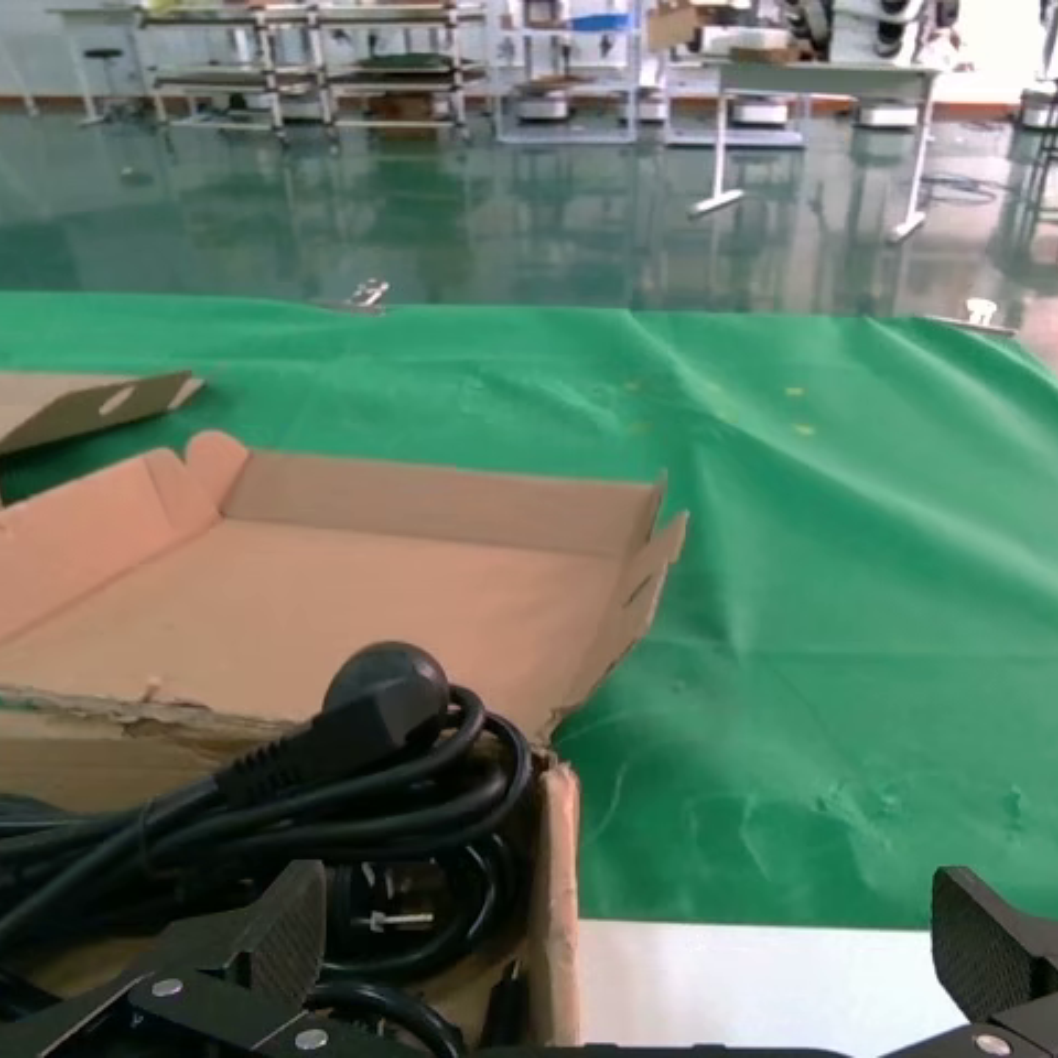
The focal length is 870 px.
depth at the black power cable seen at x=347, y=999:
21.0 centimetres
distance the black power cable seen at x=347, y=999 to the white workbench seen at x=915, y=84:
283.4 centimetres
